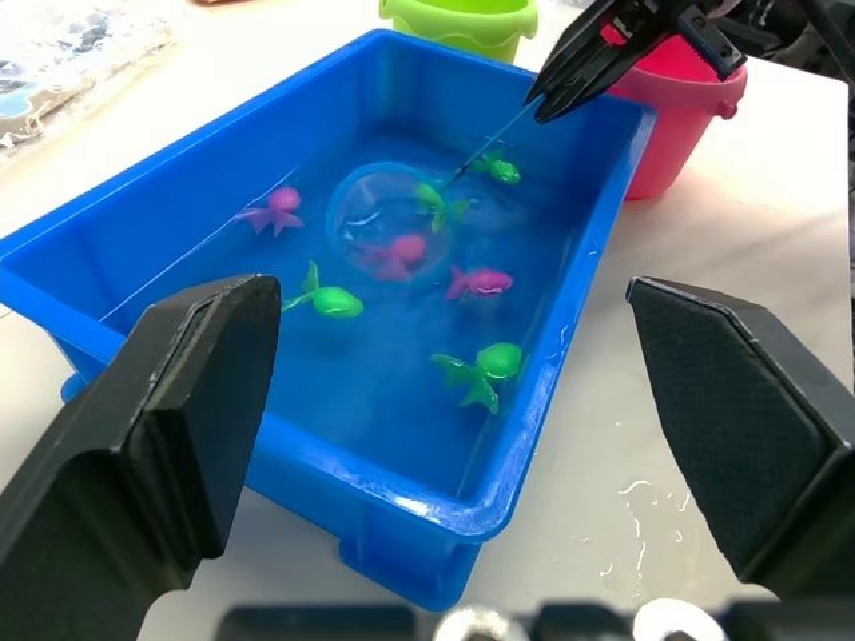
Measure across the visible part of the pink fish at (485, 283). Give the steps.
Physical span ≈ 3.2 cm
Endpoints: (452, 283), (512, 283)
Apparent span = 512 - 452 = 60 px
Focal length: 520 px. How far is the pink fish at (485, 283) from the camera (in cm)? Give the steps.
Distance from the camera = focal length × physical span / apparent span = 520 × 3.2 / 60 = 27.7 cm
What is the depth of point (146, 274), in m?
0.23
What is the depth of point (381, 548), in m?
0.17
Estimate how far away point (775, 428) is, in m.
0.06
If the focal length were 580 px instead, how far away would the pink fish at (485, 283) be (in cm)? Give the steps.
Distance from the camera = focal length × physical span / apparent span = 580 × 3.2 / 60 = 30.9 cm
